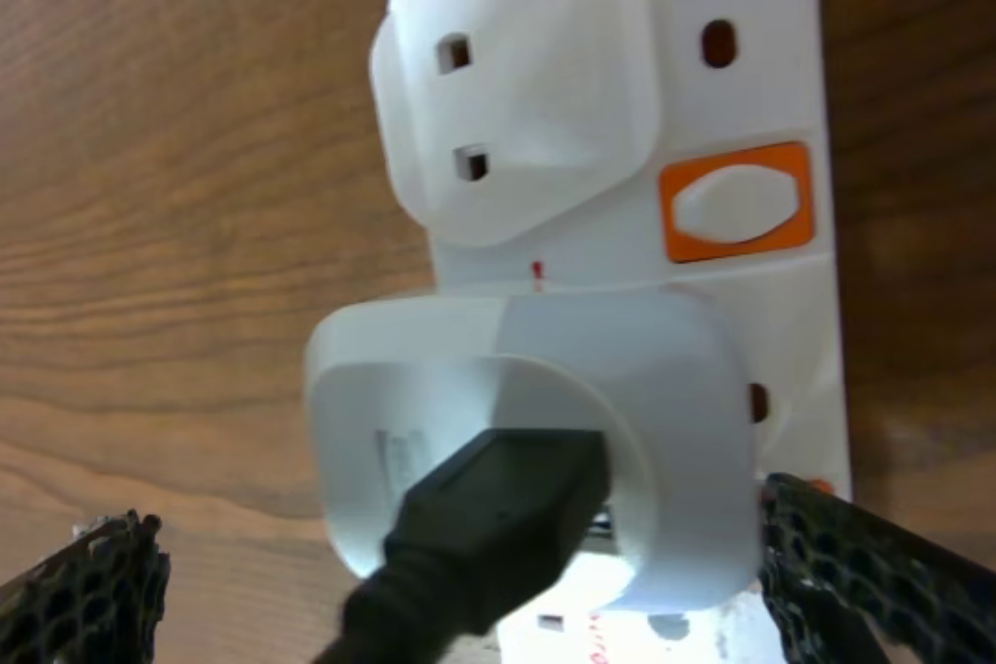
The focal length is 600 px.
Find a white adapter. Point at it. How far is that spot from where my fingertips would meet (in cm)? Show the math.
Where the fingertips would meet: pixel (430, 548), depth ≈ 9.5 cm
White adapter: pixel (604, 126), depth ≈ 9.0 cm
Ahead = object depth - fingertip depth = 9.0 - 9.5 = -0.5 cm
Right of the fingertips ≈ 2.6 cm
Down from the fingertips ≈ -6.5 cm
Distance = √(ahead² + right² + down²) = √((-0.5)² + 2.6² + (-6.5)²) = 7.0 cm
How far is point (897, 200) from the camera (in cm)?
9.8
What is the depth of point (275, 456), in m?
0.184
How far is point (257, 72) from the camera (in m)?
0.154
